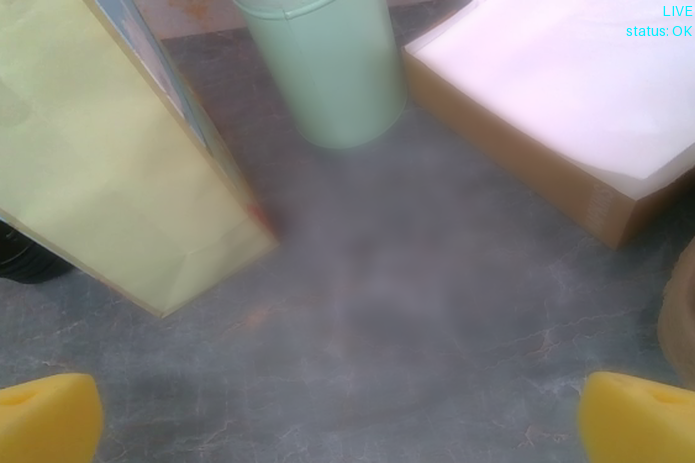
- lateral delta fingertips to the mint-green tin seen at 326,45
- Roughly 0.3 in to the left.
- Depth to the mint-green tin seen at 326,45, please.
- Close to 12.9 in.
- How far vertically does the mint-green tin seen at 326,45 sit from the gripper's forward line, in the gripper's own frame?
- I'd say 1.3 in up.
